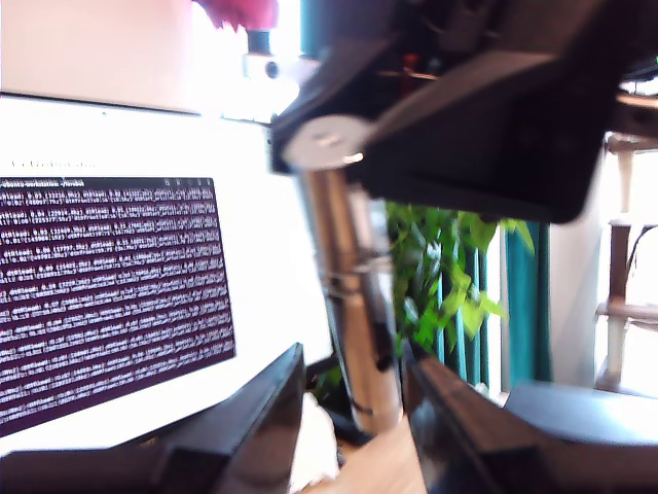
The camera depth at the spot at <638, 291> is 210.2 cm.
Along the camera's viewing axis, the metallic laser pointer at <363, 339> is 11.9 cm out.
Of the spot at <203, 435> and the spot at <543, 298>, the one farther from the camera is the spot at <543, 298>.
The spot at <19, 152> is at a depth of 37.9 cm.
